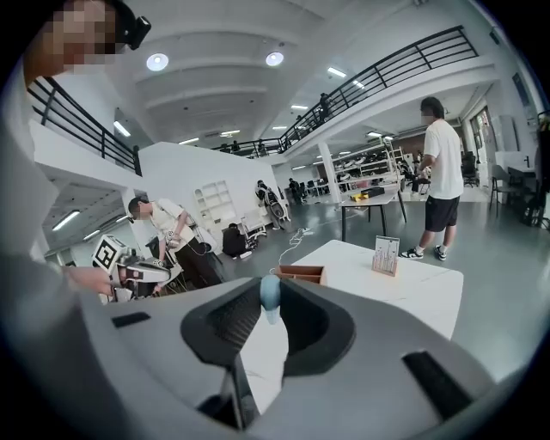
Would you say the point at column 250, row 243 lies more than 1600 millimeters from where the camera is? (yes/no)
yes
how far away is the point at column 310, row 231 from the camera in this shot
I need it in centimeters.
297.0 centimeters.
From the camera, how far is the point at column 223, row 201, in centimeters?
It's roughly 367.8 centimeters from the lens.
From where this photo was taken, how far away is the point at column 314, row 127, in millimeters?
4481 millimeters, roughly.
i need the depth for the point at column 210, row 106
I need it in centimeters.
Looks like 448.7 centimeters.
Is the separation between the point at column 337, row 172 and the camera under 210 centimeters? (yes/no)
no
